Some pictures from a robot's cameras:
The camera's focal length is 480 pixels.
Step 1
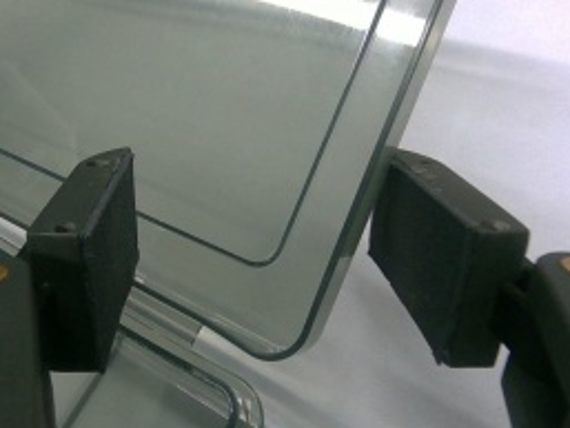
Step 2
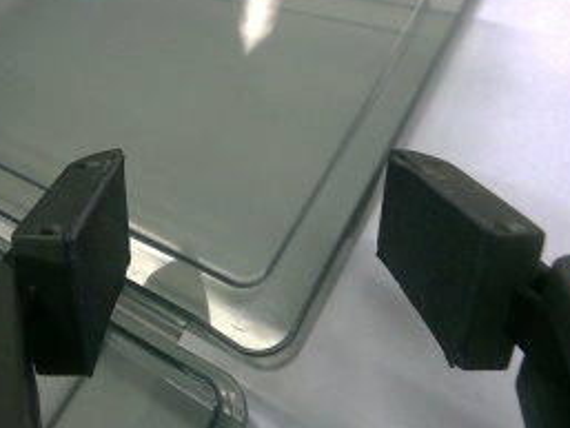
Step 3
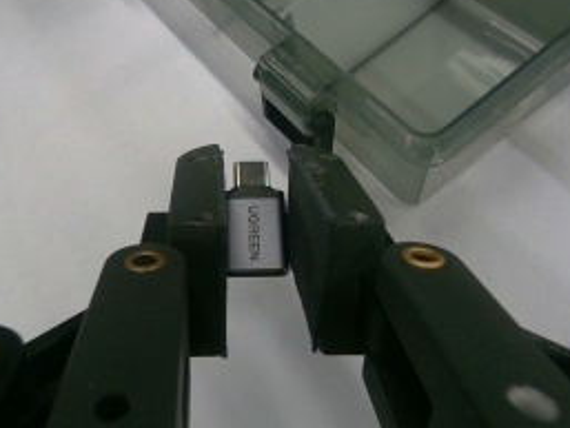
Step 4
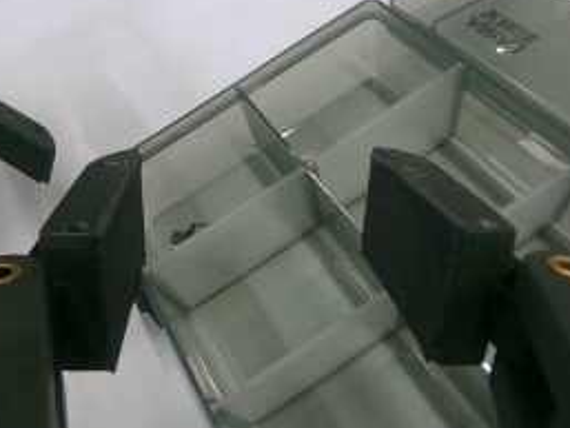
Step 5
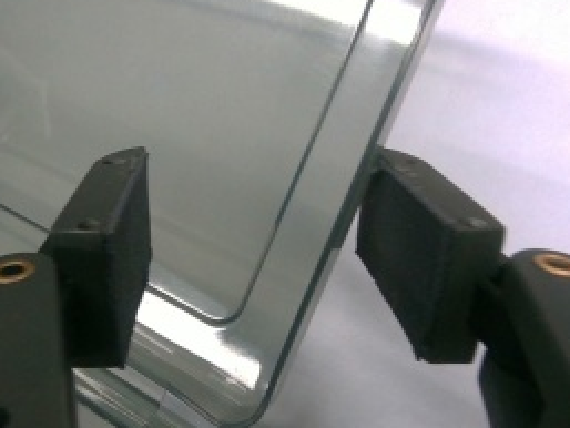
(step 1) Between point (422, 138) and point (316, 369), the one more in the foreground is point (316, 369).
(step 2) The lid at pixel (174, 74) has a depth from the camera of 0.170 m.
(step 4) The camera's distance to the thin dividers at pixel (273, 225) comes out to 0.173 m.
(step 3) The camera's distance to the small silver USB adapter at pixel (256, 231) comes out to 0.097 m.
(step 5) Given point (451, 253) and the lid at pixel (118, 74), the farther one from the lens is the lid at pixel (118, 74).
